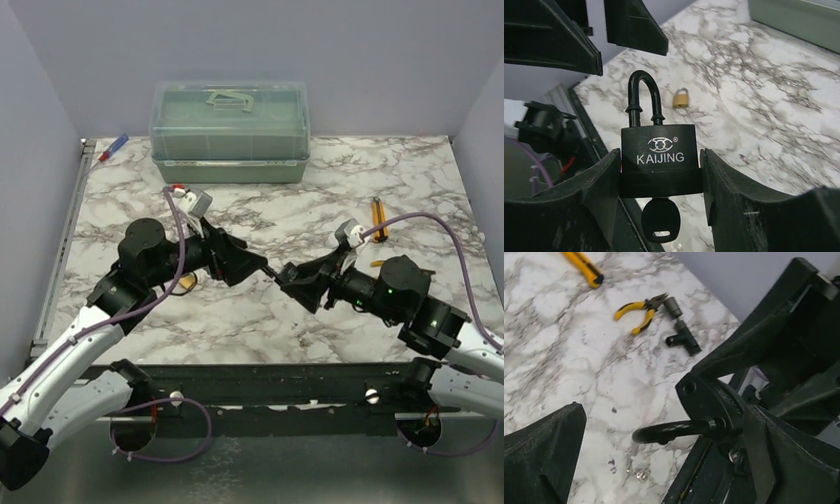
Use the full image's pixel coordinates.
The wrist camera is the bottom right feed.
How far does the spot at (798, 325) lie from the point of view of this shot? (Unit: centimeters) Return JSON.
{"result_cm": 24.2}
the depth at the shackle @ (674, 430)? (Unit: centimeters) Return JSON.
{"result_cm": 18.1}
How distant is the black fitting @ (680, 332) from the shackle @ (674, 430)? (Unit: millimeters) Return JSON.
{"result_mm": 443}
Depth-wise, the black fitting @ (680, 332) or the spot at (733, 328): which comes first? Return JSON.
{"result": "black fitting @ (680, 332)"}
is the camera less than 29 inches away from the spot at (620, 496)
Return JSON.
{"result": true}
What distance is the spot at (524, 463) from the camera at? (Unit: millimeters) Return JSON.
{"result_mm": 93}
